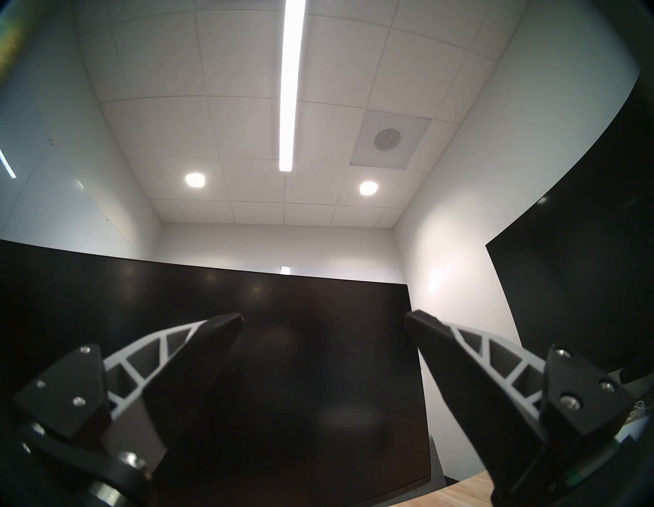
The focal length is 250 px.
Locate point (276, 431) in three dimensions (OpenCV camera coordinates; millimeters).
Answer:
(-63, 231, 295)

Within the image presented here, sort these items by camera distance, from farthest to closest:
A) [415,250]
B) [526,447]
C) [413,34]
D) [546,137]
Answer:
[415,250] > [413,34] > [546,137] > [526,447]

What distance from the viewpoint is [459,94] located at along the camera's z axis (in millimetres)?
1786

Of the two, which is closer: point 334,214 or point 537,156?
point 537,156

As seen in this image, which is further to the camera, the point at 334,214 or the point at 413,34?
the point at 334,214

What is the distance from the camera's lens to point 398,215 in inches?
127.03

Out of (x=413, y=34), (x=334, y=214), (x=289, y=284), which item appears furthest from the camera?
(x=334, y=214)

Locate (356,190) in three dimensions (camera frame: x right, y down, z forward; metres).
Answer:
(0.345, -0.686, 2.748)

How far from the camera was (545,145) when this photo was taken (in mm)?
1239

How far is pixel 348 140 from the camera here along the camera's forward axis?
215.8 cm

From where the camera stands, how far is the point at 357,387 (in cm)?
36.3

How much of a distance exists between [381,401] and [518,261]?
1.46m

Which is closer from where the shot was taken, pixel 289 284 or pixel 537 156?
pixel 289 284

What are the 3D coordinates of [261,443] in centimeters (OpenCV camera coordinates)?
(-8.0, 24.0, 28.2)

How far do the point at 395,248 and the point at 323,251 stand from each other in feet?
3.28

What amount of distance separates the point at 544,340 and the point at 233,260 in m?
2.87

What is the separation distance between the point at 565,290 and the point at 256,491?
1509 mm

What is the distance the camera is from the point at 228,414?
11.01 inches

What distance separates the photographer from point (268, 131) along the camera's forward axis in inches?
79.15

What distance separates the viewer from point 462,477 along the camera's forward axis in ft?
5.79

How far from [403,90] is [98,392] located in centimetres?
222.5

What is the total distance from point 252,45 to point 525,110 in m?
1.82

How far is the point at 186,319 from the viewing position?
0.30 metres
